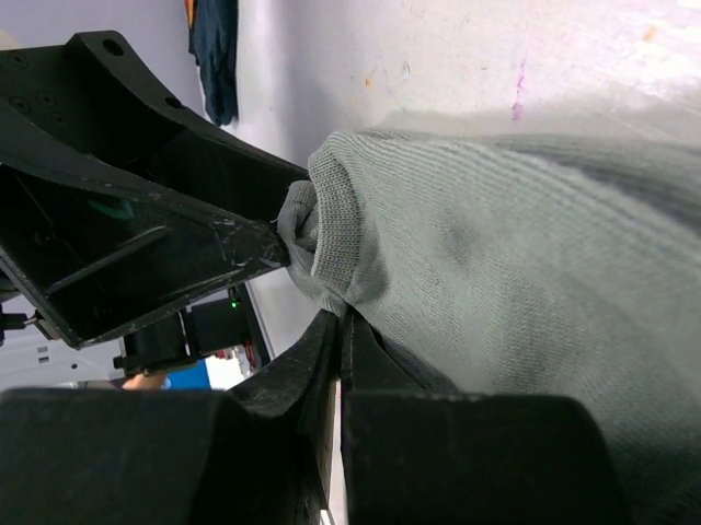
<question>depth from camera for the spot at pixel (232, 400)</question>
<answer>Approx. 3.7 centimeters.</answer>
<question>In terms of distance to the camera, which is greater: the spot at pixel (376, 377) or the spot at pixel (290, 90)?</question>
<answer>The spot at pixel (290, 90).</answer>
<question>How big is the depth gap between the spot at pixel (329, 299) and the spot at pixel (441, 62)?</question>
<answer>Approx. 4.7 centimeters.</answer>
<question>i need the depth for the spot at pixel (533, 22)</question>
<answer>Approx. 6.1 centimeters.</answer>
<question>how far away is the spot at pixel (54, 294) from the camera in this shot</question>
<answer>Approx. 14.1 centimeters.</answer>
<question>Next, the distance between the spot at pixel (290, 90) and the spot at pixel (533, 22).</question>
<answer>Approx. 13.9 centimeters.</answer>
